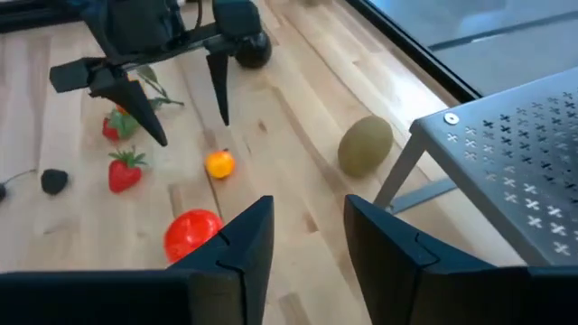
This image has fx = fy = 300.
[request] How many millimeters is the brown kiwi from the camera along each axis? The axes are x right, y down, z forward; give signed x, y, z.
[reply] (83, -18, 310)
